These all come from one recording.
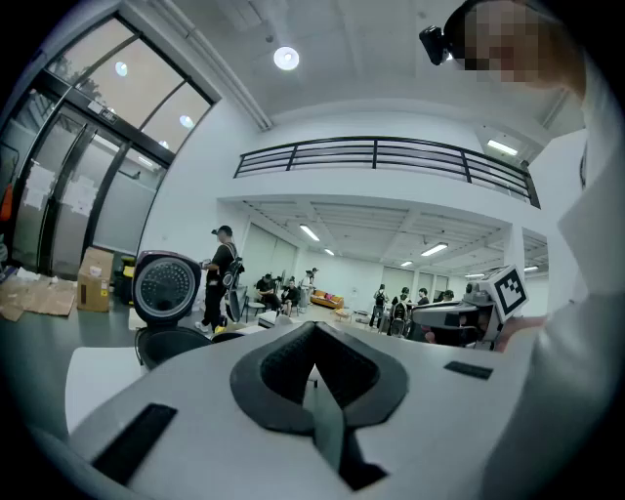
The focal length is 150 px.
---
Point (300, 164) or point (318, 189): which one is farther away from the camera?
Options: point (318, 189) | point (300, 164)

point (300, 164)

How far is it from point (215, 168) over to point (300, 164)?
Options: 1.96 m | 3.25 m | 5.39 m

1.96 m

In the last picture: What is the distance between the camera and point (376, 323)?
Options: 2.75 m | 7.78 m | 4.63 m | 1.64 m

4.63 m

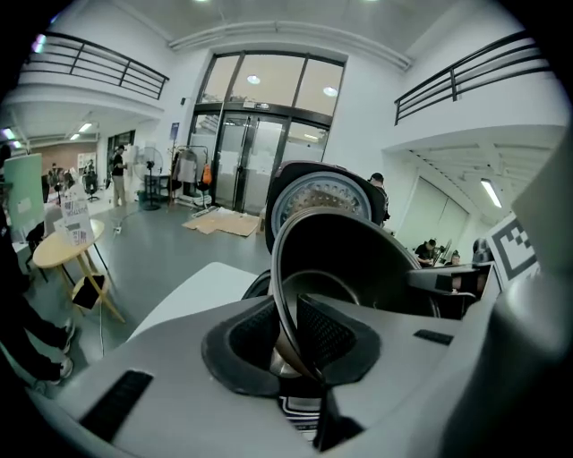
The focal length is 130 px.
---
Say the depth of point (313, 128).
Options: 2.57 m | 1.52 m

2.57 m

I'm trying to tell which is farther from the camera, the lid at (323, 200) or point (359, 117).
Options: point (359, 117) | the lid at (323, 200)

point (359, 117)

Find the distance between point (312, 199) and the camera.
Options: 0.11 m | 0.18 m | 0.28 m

0.28 m

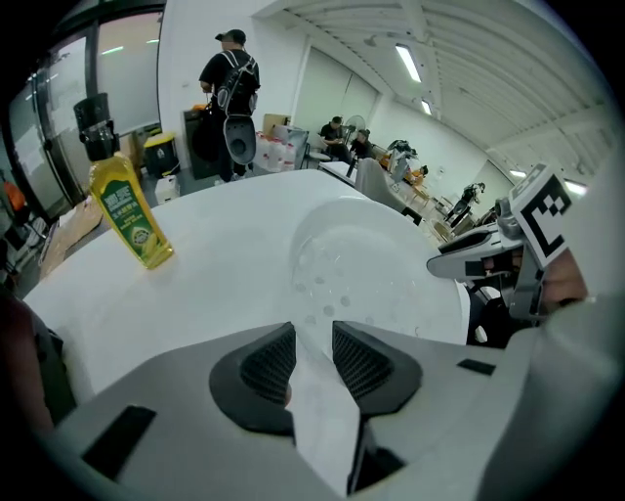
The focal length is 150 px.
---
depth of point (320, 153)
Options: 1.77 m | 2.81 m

2.81 m

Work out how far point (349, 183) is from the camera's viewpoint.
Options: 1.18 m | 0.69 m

1.18 m

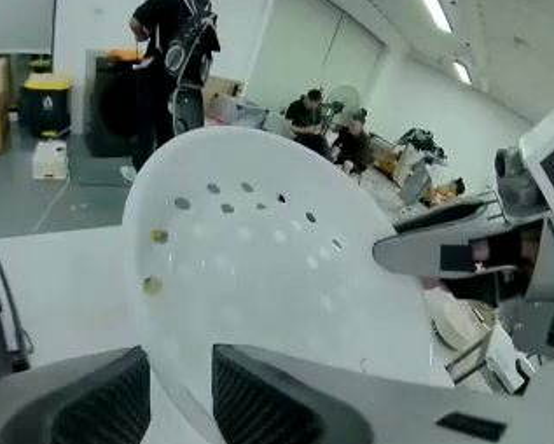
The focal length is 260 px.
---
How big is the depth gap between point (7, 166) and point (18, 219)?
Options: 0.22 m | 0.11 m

0.22 m

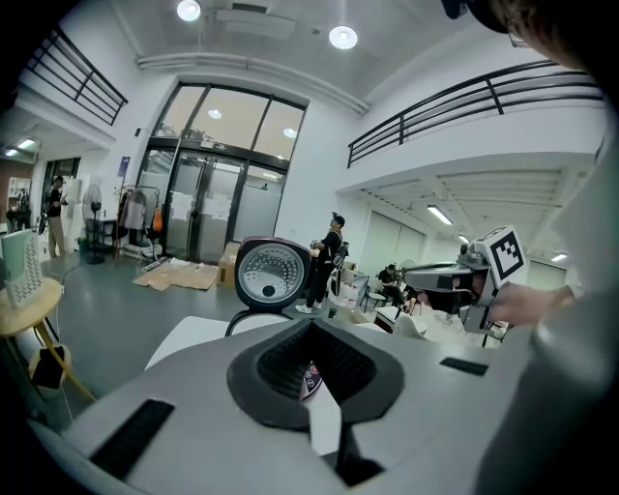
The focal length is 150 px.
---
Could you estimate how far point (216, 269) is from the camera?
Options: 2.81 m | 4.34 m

2.81 m

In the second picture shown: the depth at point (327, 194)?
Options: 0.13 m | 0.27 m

0.27 m

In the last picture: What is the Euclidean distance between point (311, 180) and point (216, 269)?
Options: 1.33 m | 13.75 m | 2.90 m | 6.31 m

2.90 m

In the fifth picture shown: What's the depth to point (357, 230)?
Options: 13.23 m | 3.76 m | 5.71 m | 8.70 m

3.76 m

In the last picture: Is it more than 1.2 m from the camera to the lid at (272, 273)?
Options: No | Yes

No

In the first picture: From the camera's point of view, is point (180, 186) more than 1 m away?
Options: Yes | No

Yes

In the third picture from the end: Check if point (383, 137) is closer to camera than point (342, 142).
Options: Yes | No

No

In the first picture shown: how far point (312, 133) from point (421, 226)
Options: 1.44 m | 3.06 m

3.06 m

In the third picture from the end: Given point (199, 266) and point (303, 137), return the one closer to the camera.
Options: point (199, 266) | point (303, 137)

point (199, 266)

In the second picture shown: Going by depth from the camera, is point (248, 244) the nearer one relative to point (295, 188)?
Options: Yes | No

No

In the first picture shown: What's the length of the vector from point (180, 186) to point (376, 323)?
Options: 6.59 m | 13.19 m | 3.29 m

6.59 m

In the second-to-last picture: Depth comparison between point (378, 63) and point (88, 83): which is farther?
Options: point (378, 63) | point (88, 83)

point (378, 63)

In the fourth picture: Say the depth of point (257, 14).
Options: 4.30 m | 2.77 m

2.77 m

